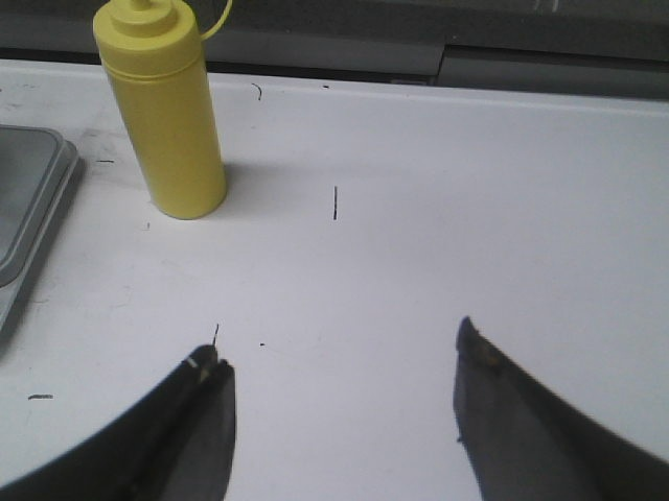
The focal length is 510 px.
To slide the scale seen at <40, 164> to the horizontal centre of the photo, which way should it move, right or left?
right
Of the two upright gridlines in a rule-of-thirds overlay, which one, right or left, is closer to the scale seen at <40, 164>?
left
